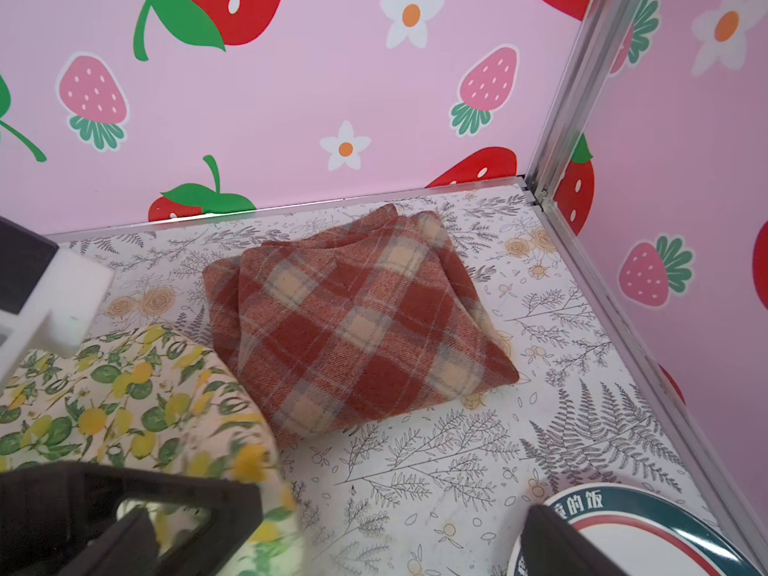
Question: I need the distance between the fingertips and the plaid skirt at (355, 323).
Answer: 27.4 cm.

